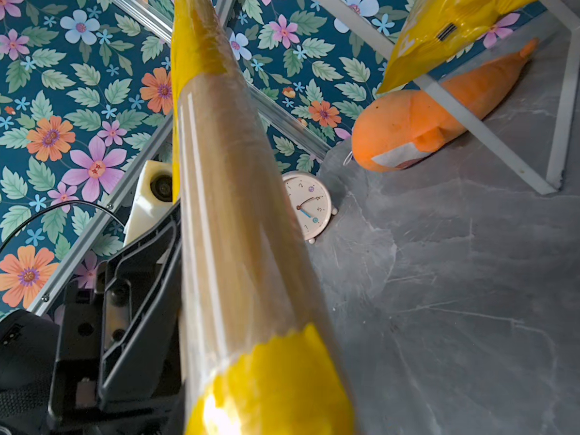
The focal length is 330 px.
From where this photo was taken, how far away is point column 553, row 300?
0.266 metres

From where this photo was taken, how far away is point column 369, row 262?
0.468 metres

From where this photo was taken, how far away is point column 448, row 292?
0.342 metres

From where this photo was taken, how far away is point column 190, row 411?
0.062 metres

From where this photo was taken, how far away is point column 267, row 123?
0.905 metres

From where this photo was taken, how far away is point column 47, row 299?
0.593 metres

